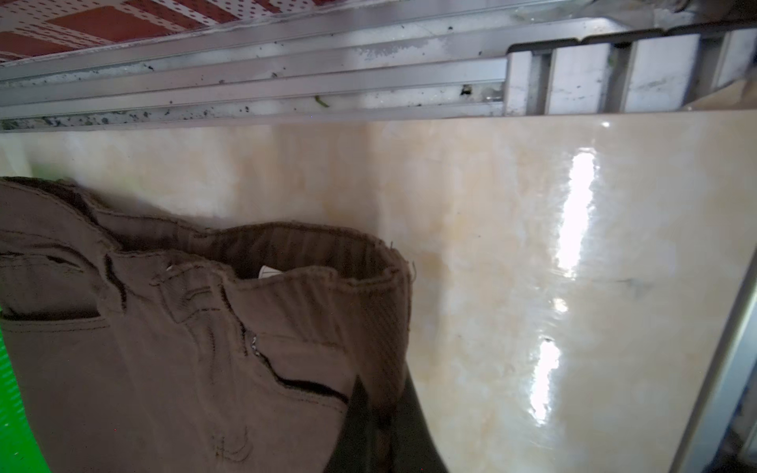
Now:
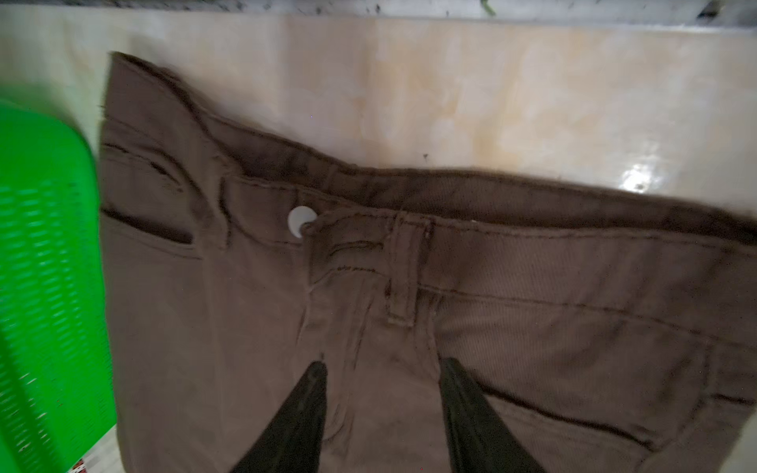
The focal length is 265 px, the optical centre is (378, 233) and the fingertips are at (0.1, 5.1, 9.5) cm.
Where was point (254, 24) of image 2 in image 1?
[149, 136]
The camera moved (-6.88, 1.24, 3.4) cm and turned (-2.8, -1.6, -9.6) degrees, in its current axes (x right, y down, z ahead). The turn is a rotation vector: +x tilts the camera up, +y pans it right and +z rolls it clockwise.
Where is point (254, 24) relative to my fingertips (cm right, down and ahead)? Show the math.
Match in image 1: (149, 136)
Lens distortion: small
With the camera's turn undone = (149, 136) rotated by (2.8, 1.6, 9.6) degrees = (177, 87)
Parallax in x = 177 - 254 = -77 px
Pixels from centre = 177 - 378 = -201 px
Depth = (focal length × move right - pixels from centre × move ahead) / parallax = (265 × (-6.88) - (-201) × 3.4) / (-77) = (-1823.2 - (-683.4)) / (-77) = -1139.8 / (-77) = 14.8 cm
Right of the camera ≈ -7.0 cm
Down from the camera ≈ -10.9 cm
Offset = (right, down, depth) - fingertips = (-7.0, -10.9, 14.8) - (0.1, 5.1, 9.5) = (-7.1, -16.0, 5.3) cm
Would the fingertips close on that exact spot? no
